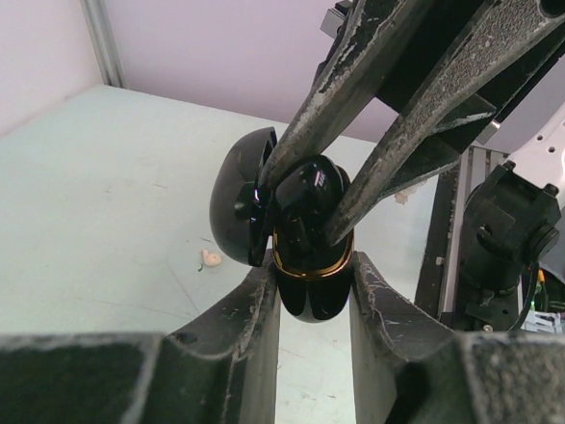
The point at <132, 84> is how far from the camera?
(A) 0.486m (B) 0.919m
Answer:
(B) 0.919m
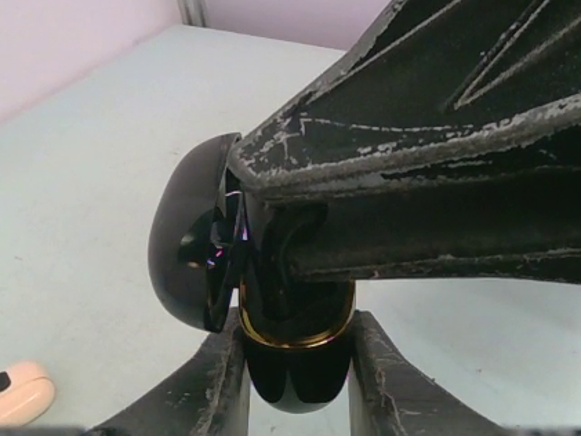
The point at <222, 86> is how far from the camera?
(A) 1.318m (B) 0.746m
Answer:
(B) 0.746m
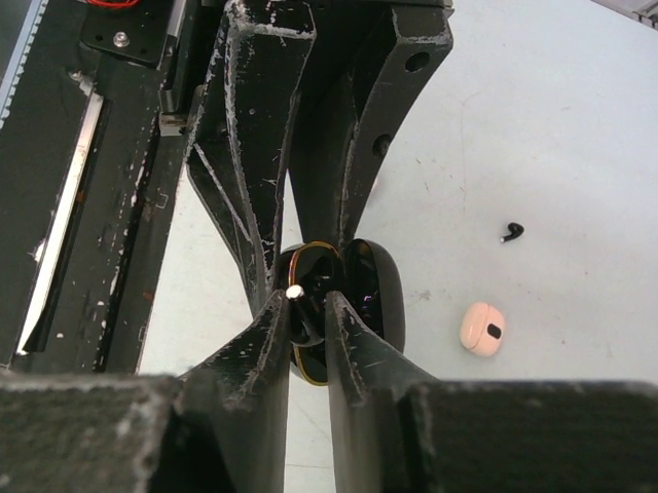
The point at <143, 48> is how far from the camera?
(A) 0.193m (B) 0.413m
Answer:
(B) 0.413m
